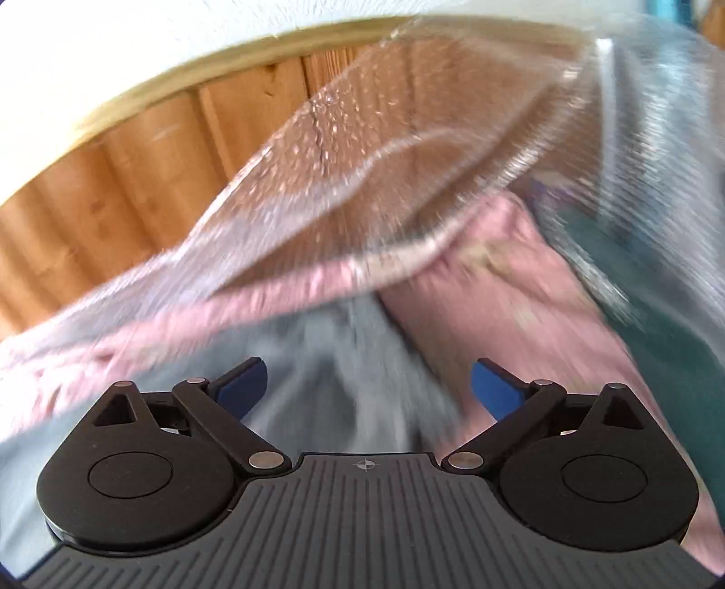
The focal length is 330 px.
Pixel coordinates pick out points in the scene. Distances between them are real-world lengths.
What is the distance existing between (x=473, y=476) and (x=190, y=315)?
1.013 feet

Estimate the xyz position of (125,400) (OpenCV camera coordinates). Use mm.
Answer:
(-66, 32, 70)

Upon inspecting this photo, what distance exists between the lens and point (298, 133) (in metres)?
0.211

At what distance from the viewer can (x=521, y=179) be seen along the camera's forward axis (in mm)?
271

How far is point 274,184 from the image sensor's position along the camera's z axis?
23.1cm

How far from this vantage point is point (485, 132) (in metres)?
0.234

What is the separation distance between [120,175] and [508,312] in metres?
0.329

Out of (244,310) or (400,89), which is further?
(244,310)

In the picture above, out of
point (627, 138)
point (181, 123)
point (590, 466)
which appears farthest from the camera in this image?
point (627, 138)

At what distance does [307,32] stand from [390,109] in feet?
0.265

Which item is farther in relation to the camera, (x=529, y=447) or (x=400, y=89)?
(x=400, y=89)

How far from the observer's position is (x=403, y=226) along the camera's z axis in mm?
276

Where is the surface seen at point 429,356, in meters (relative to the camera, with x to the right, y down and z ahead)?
(0.048, 0.058, 0.256)

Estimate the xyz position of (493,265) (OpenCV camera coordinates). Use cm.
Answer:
(11.6, -1.6, 30.1)

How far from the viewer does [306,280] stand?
1.042ft

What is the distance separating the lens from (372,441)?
0.711 ft

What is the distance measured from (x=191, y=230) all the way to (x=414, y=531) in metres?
0.263

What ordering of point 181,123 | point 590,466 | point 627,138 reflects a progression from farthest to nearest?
point 627,138 > point 181,123 > point 590,466

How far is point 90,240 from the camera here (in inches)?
8.30

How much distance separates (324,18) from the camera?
176 millimetres

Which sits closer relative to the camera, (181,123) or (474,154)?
(181,123)

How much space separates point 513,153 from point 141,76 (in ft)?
0.959

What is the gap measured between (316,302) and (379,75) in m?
0.197
